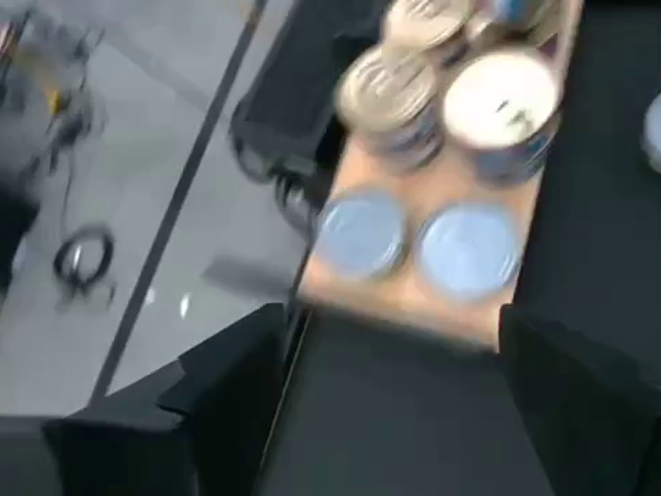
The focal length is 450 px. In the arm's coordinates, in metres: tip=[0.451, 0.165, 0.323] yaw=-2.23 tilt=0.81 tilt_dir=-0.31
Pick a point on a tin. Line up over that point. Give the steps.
Tin: pixel (500, 105)
Spot straight below the gripper: (491, 408)
Error right in the image ≈ 0.042 m
Error up in the image ≈ 0.205 m
Image right, in the arm's axes = (cos(yaw), sin(yaw)) = (cos(-2.23), sin(-2.23)) = (-0.612, -0.790)
Image up, in the arm's axes = (-sin(yaw), cos(yaw)) = (0.790, -0.612)
Move = error right × image right + error up × image up = 0.042 × (-0.612, -0.790) + 0.205 × (0.790, -0.612) = (0.136, -0.159) m
New position = tip + move = (0.451, 0.165) + (0.136, -0.159) = (0.587, 0.006) m
Distance to move = √(0.136² + (-0.159)²) = 0.209 m
Lined up already (within 0.02 m)? 0.209 ≥ 0.02, so no
